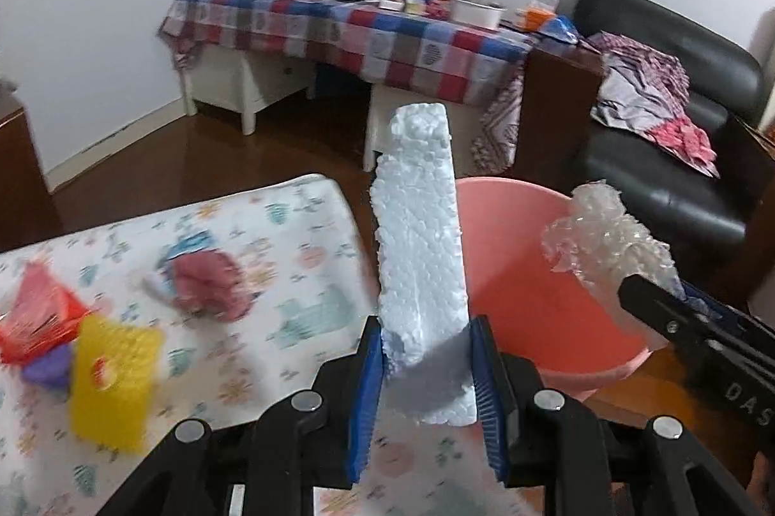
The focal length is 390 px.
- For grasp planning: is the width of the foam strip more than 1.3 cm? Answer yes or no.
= Yes
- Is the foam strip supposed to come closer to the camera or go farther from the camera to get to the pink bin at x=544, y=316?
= farther
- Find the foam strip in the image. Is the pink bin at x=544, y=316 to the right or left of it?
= right
